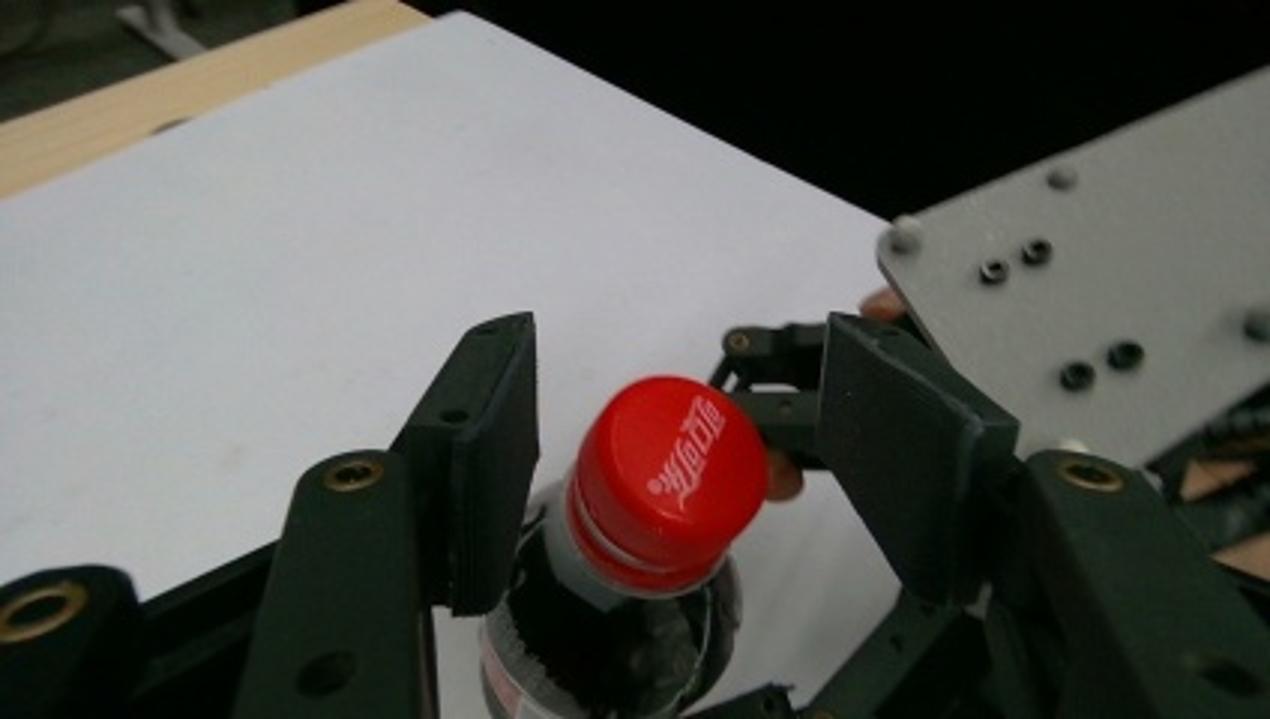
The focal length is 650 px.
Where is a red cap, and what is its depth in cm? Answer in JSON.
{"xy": [669, 468], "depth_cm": 11.7}
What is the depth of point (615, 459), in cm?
11.6
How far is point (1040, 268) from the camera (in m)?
0.11
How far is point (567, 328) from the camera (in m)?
0.37
